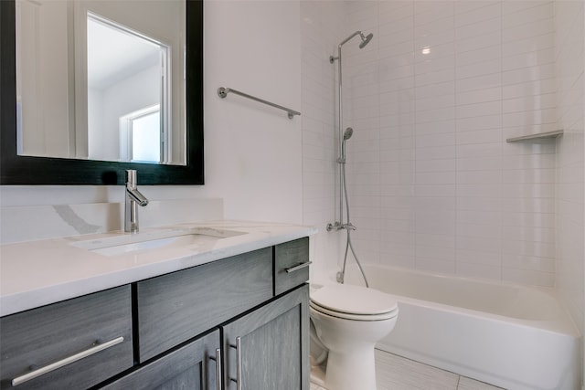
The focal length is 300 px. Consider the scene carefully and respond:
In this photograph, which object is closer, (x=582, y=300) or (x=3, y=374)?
(x=3, y=374)

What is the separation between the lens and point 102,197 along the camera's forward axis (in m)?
1.00

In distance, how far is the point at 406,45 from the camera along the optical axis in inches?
91.6

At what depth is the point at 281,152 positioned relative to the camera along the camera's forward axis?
180 centimetres

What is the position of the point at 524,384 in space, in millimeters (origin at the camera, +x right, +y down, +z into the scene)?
(1126, 920, 1454)

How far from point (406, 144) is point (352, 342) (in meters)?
1.55

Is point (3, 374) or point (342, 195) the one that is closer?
point (3, 374)

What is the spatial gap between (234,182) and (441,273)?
5.51ft

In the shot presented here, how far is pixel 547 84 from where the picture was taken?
1854 millimetres

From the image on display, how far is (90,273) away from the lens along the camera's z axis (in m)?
0.50

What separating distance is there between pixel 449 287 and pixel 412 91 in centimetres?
148

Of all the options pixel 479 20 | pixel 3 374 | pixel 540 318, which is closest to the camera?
pixel 3 374

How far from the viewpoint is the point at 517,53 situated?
1.94m

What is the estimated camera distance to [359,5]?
2504 mm

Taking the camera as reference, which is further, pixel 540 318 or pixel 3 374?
pixel 540 318

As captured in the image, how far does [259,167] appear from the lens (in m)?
1.63

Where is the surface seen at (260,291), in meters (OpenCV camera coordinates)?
(-0.09, 0.28, 0.85)

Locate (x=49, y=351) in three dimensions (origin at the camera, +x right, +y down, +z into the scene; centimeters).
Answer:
(-36, 23, 45)

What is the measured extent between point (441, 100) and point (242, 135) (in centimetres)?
155

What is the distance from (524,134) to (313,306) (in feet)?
5.68

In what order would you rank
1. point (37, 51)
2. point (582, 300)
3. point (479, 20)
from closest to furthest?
point (37, 51)
point (582, 300)
point (479, 20)

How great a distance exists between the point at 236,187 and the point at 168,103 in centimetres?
49

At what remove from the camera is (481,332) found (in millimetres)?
1549
